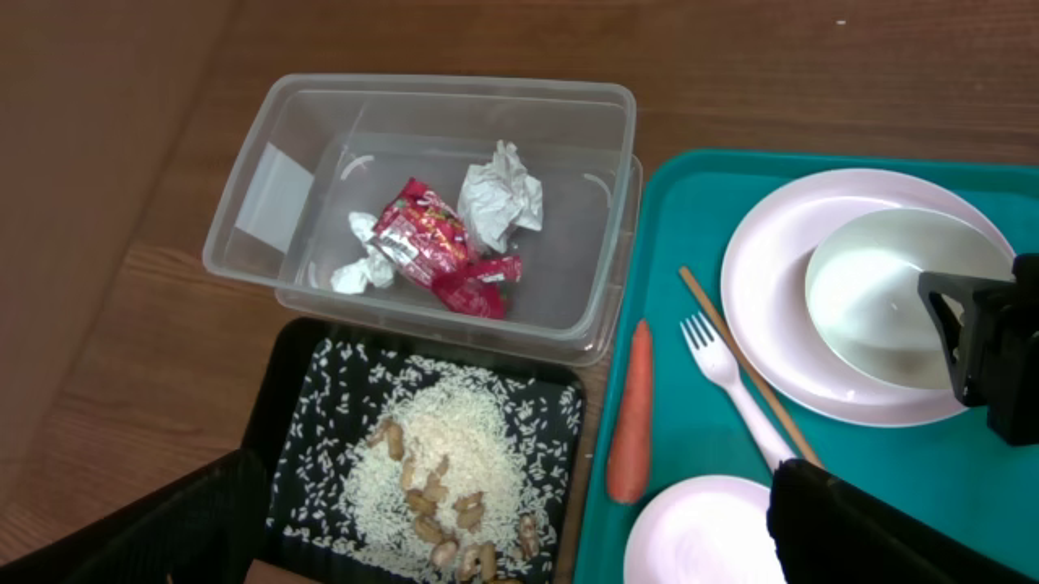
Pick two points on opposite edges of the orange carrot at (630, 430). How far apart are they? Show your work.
Physical span ≈ 12.1 cm
Opposite edges: (627, 503), (635, 332)
Apparent span = √((635 − 627)² + (503 − 332)²) = 171 px
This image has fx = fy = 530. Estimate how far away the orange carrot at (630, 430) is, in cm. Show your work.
Depth = focal length × physical span / apparent span = 530 × 12.1 / 171 = 37.5 cm
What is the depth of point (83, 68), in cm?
52.8
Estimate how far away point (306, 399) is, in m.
0.46
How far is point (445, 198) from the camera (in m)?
0.48
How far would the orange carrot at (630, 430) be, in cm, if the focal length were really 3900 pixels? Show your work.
Depth = focal length × physical span / apparent span = 3900 × 12.1 / 171 = 276.0 cm
